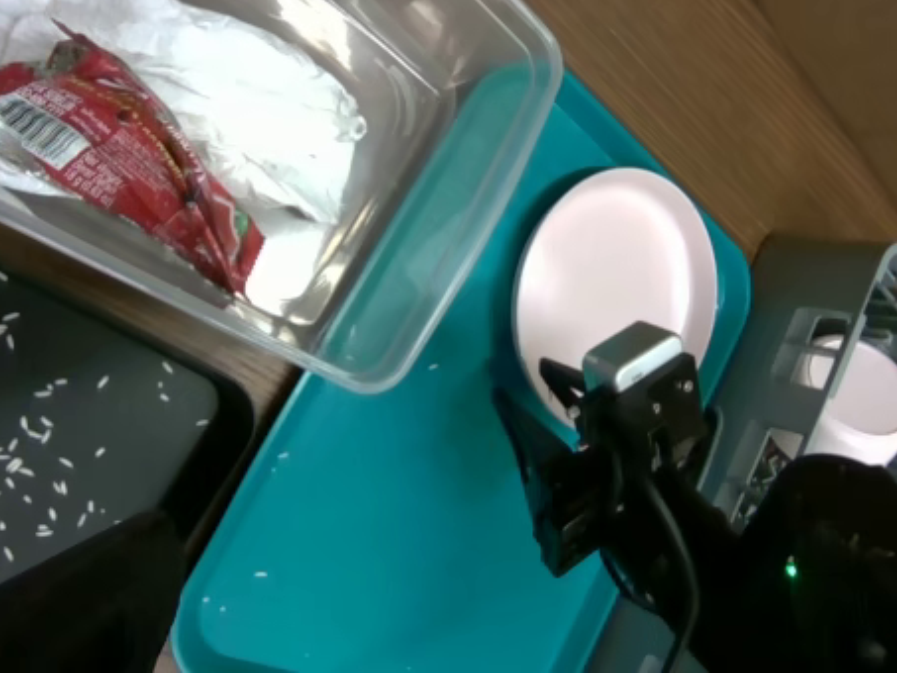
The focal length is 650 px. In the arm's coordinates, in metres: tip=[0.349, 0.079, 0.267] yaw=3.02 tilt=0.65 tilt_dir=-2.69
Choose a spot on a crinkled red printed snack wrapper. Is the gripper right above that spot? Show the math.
Crinkled red printed snack wrapper: pixel (68, 109)
Going straight down, the gripper lands at: (201, 326)
Error right in the image ≈ -0.051 m
Error up in the image ≈ 0.093 m
Image right, in the arm's axes = (cos(yaw), sin(yaw)) = (cos(3.02), sin(3.02)) = (-0.993, 0.121)
Image up, in the arm's axes = (-sin(yaw), cos(yaw)) = (-0.121, -0.993)
Move = error right × image right + error up × image up = -0.051 × (-0.993, 0.121) + 0.093 × (-0.121, -0.993) = (0.039, -0.099) m
Goal = tip + move = (0.349, 0.079) + (0.039, -0.099) = (0.388, -0.020) m
Length of the move = √(0.039² + (-0.099)²) = 0.106 m
Lined up (within 0.02 m)? 0.106 ≥ 0.02, so no
